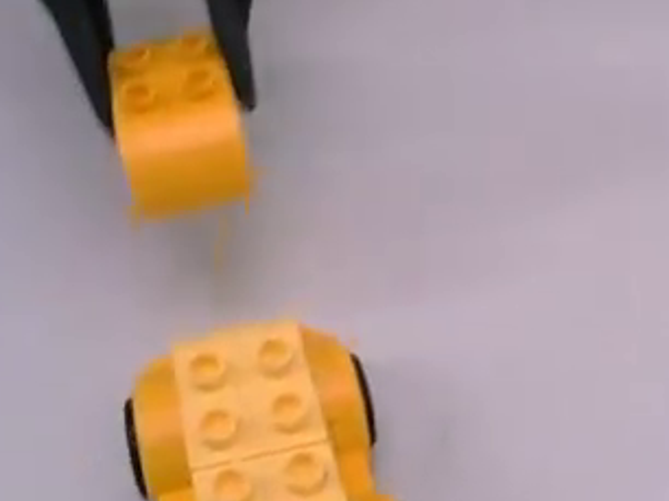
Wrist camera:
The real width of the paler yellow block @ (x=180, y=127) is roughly 1.3 inches.
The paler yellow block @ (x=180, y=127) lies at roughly 8.6 inches from the camera.
